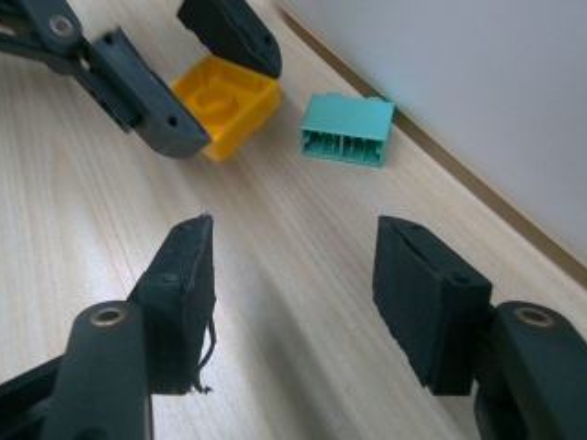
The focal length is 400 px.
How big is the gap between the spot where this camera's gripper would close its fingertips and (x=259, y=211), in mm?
39

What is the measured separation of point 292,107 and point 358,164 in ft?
0.138

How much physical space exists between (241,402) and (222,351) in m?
0.016

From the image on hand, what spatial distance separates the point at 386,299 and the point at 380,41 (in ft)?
0.323

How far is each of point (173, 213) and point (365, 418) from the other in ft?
0.314

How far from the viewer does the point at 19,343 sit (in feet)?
0.416

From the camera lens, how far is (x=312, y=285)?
0.132 meters

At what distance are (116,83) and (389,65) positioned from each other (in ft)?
0.309

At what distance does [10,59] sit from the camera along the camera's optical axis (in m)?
0.214

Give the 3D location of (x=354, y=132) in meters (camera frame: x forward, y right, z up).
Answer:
(0.144, 0.022, 0.031)

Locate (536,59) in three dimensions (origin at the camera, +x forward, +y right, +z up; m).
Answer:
(0.098, 0.057, 0.038)

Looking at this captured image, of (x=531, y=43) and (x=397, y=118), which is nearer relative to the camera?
(x=531, y=43)

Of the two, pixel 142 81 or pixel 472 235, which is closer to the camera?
pixel 142 81

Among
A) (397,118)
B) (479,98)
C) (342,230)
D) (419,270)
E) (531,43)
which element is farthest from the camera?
(397,118)

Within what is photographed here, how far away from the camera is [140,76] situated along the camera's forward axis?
0.349 ft

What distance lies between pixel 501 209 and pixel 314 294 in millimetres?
71

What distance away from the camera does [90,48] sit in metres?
0.103

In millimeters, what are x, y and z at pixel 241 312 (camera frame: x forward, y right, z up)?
(128, -17, -30)

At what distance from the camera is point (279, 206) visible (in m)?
0.149

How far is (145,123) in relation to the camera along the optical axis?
11.5cm

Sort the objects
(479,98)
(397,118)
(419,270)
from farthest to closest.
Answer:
(397,118), (479,98), (419,270)

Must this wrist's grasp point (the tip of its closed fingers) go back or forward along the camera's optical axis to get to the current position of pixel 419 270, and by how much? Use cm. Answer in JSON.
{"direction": "back", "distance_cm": 3.8}

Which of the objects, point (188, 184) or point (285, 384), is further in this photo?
point (188, 184)

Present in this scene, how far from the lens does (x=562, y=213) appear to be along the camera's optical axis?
115 millimetres

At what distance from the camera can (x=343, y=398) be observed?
0.113 m

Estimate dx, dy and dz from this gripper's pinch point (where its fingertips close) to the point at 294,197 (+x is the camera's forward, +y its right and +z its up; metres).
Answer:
(0.038, 0.001, 0.015)

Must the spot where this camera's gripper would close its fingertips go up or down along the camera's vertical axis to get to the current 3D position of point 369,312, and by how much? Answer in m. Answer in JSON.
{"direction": "down", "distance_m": 0.022}
